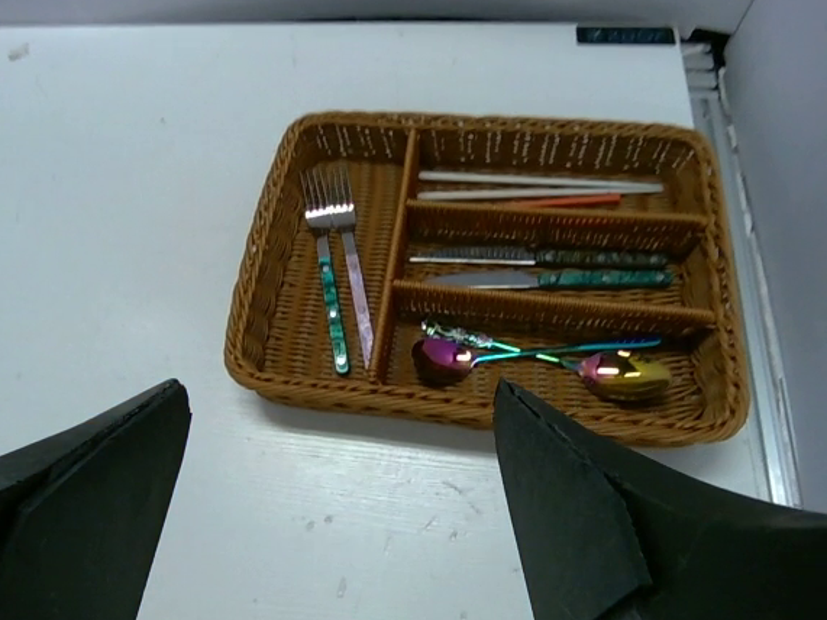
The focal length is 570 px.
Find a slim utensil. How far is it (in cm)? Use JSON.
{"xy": [468, 254], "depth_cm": 53.6}
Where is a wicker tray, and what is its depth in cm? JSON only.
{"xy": [278, 355], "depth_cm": 51.1}
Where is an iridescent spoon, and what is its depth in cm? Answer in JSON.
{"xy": [619, 374], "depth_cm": 44.6}
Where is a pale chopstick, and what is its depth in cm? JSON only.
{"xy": [432, 176], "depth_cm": 57.8}
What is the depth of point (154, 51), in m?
0.720
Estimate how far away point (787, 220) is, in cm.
51.3
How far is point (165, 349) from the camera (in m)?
0.534
